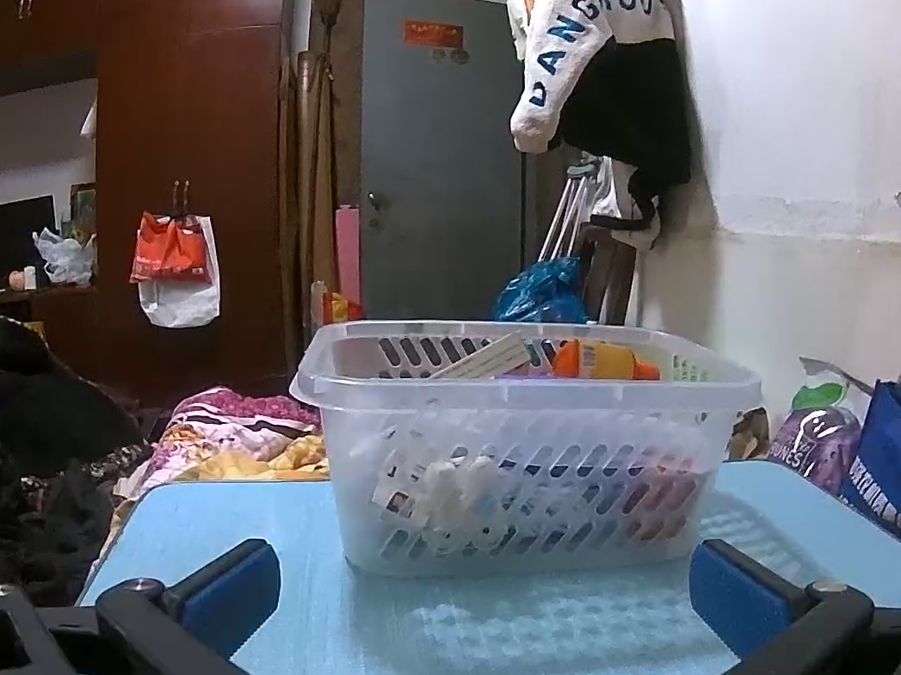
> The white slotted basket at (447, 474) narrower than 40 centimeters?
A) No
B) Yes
B
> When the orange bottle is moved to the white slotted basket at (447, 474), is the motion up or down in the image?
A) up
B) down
B
